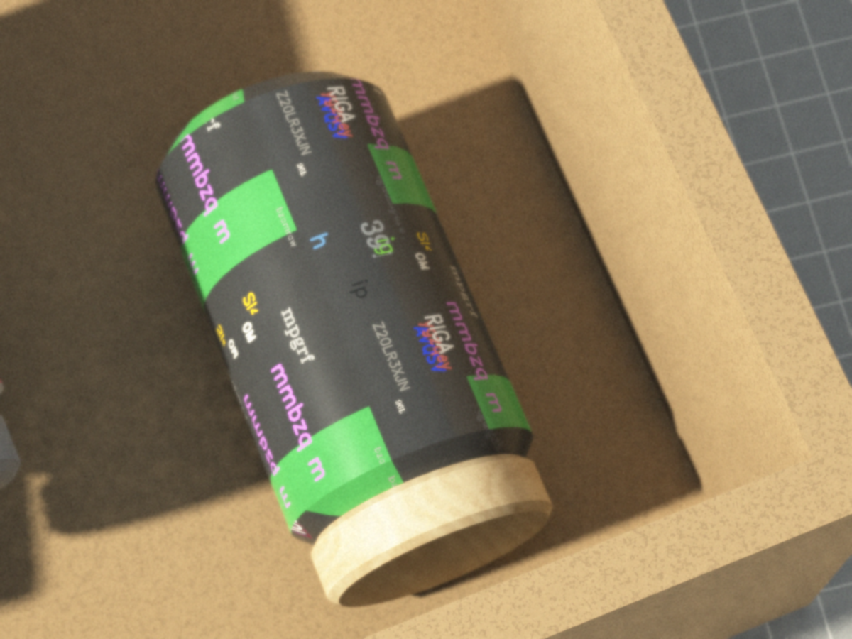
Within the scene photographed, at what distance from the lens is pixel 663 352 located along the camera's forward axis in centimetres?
54.1

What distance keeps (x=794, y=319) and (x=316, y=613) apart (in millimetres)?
163

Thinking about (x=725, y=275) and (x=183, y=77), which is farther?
(x=183, y=77)

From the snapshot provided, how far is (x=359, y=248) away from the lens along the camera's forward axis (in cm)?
51.3

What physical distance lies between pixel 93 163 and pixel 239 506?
0.345 feet

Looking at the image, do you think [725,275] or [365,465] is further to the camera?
[365,465]

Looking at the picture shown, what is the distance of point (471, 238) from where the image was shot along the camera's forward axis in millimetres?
580

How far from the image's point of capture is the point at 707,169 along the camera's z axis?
0.460 metres

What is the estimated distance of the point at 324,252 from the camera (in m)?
0.512

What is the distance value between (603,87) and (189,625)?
0.569 feet

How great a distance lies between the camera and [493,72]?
596mm

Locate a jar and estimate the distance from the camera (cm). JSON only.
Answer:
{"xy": [351, 336], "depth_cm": 50.5}

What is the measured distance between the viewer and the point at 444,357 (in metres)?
0.508

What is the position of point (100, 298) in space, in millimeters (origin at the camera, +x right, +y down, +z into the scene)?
(-87, -6, 576)

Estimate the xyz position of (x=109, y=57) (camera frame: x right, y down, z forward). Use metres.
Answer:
(-0.088, -0.073, 0.599)

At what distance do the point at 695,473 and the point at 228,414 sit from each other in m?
0.123

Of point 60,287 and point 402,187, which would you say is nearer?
point 402,187

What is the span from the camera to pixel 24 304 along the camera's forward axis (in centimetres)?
57.6
